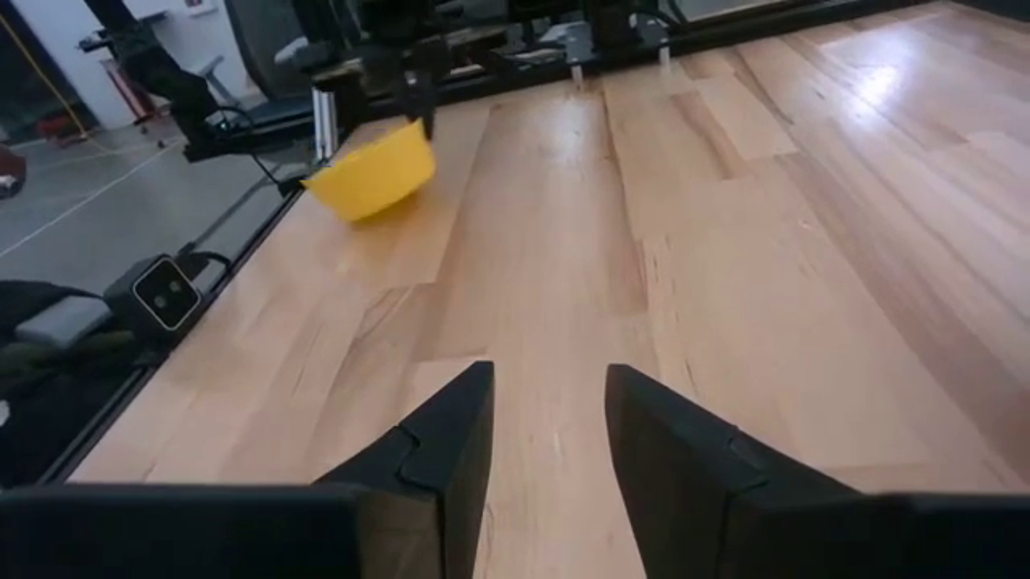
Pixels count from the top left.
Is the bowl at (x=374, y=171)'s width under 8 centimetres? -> Yes.
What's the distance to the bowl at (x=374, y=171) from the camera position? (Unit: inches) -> 17.9 inches.
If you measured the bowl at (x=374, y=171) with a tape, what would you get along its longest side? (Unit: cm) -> 11.0 centimetres.
